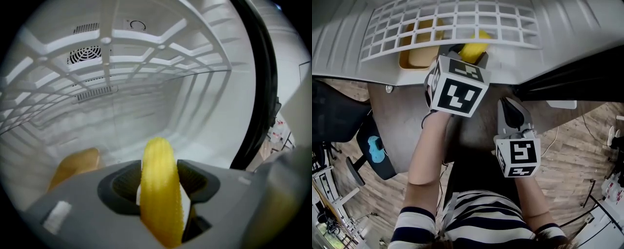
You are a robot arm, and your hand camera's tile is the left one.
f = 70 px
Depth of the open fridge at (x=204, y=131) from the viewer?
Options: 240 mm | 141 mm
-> 141 mm
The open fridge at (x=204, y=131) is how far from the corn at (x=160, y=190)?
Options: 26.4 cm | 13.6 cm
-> 13.6 cm
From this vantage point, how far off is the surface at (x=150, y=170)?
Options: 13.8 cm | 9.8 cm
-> 9.8 cm
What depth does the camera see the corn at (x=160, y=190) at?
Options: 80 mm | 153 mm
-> 80 mm
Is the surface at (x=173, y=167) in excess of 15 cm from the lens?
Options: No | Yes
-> No
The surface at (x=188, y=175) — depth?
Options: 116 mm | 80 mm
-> 80 mm
